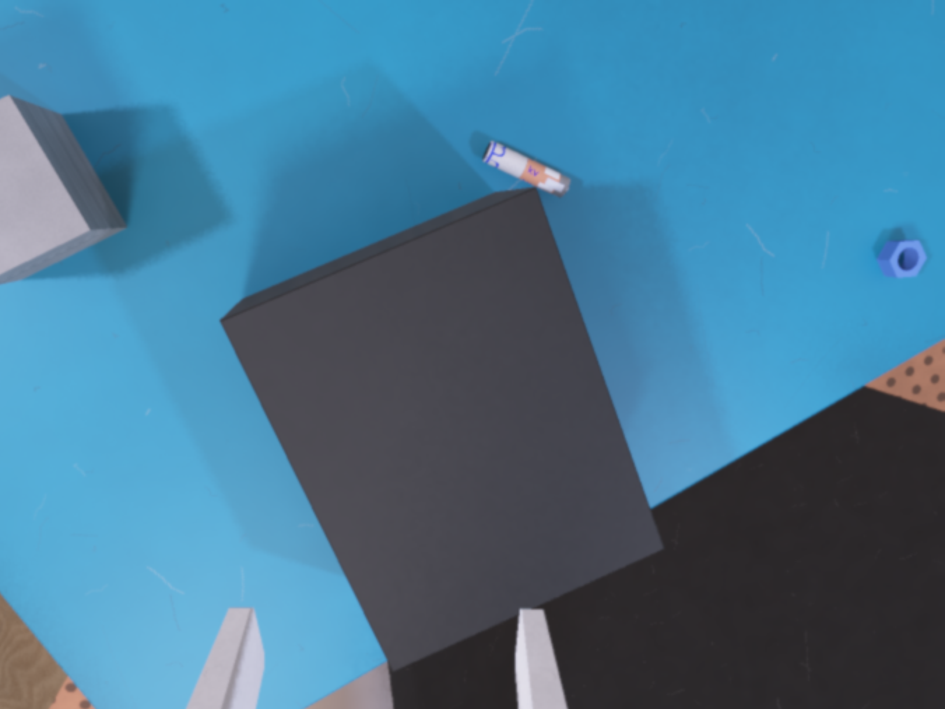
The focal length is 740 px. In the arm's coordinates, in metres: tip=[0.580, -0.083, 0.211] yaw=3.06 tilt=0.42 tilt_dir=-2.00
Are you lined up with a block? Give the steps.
Block: pixel (16, 195)
Going straight down, the gripper lands at: (356, 395)
Error right in the picture ≈ -0.131 m
Error up in the picture ≈ 0.079 m
Picture right, in the arm's axes = (cos(yaw), sin(yaw)) = (cos(3.06), sin(3.06)) = (-0.997, 0.082)
Picture up, in the arm's axes = (-sin(yaw), cos(yaw)) = (-0.082, -0.997)
Move = error right × picture right + error up × picture up = -0.131 × (-0.997, 0.082) + 0.079 × (-0.082, -0.997) = (0.124, -0.090) m
Goal = tip + move = (0.580, -0.083) + (0.124, -0.090) = (0.704, -0.173) m
Distance to move = √(0.124² + (-0.090)²) = 0.153 m
Lined up (within 0.02 m)? 0.153 ≥ 0.02, so no
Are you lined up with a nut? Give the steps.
Nut: pixel (910, 258)
Going straight down, the gripper lands at: (356, 395)
Error right in the picture ≈ 0.307 m
Error up in the picture ≈ 0.051 m
Picture right, in the arm's axes = (cos(yaw), sin(yaw)) = (cos(3.06), sin(3.06)) = (-0.997, 0.082)
Picture up, in the arm's axes = (-sin(yaw), cos(yaw)) = (-0.082, -0.997)
Move = error right × picture right + error up × picture up = 0.307 × (-0.997, 0.082) + 0.051 × (-0.082, -0.997) = (-0.310, -0.026) m
Goal = tip + move = (0.580, -0.083) + (-0.310, -0.026) = (0.270, -0.109) m
Distance to move = √((-0.310)² + (-0.026)²) = 0.311 m
Lined up (within 0.02 m)? 0.311 ≥ 0.02, so no
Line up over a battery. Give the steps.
Battery: pixel (526, 169)
Going straight down, the gripper lands at: (356, 395)
Error right in the picture ≈ 0.086 m
Error up in the picture ≈ 0.094 m
Picture right, in the arm's axes = (cos(yaw), sin(yaw)) = (cos(3.06), sin(3.06)) = (-0.997, 0.082)
Picture up, in the arm's axes = (-sin(yaw), cos(yaw)) = (-0.082, -0.997)
Move = error right × picture right + error up × picture up = 0.086 × (-0.997, 0.082) + 0.094 × (-0.082, -0.997) = (-0.093, -0.087) m
Goal = tip + move = (0.580, -0.083) + (-0.093, -0.087) = (0.487, -0.170) m
Distance to move = √((-0.093)² + (-0.087)²) = 0.127 m
Lined up before moving (within 0.02 m)? 0.127 ≥ 0.02, so no
